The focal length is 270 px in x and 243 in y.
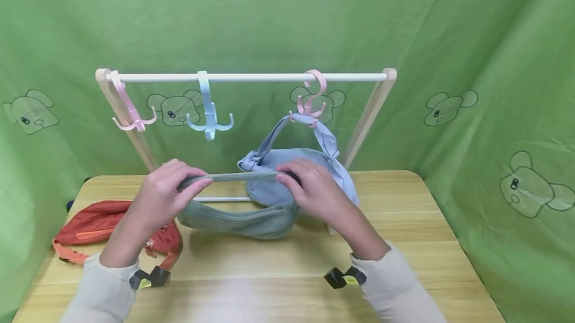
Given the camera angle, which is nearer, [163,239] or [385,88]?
[385,88]

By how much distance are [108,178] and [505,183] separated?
3.082ft

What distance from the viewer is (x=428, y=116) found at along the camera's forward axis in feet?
2.302

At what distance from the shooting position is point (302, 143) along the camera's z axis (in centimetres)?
75.9

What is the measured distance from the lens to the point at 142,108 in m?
0.555

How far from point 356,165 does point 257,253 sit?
400 millimetres

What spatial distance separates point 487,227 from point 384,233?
21.2 centimetres

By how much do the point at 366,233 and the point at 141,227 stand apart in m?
0.311

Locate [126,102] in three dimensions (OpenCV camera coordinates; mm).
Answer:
(-254, -103, 402)

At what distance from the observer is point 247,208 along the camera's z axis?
73.6cm

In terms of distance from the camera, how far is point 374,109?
467 millimetres

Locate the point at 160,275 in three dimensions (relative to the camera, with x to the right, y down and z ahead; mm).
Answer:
(-191, 190, 406)

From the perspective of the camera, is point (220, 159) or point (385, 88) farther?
point (220, 159)

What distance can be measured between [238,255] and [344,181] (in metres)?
0.319

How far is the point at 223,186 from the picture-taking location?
31.30 inches

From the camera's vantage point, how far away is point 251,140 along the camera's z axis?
0.720 meters

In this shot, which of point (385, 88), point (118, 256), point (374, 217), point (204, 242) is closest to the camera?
point (118, 256)

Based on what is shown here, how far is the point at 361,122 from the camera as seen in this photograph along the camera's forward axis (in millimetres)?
513

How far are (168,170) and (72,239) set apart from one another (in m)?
0.440

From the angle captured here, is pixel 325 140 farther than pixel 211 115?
Yes

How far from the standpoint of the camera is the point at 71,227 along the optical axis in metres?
0.627

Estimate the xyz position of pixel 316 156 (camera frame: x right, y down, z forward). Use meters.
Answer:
(0.060, -0.012, 0.580)

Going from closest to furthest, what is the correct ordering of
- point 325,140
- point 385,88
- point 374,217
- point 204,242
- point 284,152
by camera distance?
point 385,88, point 325,140, point 284,152, point 204,242, point 374,217
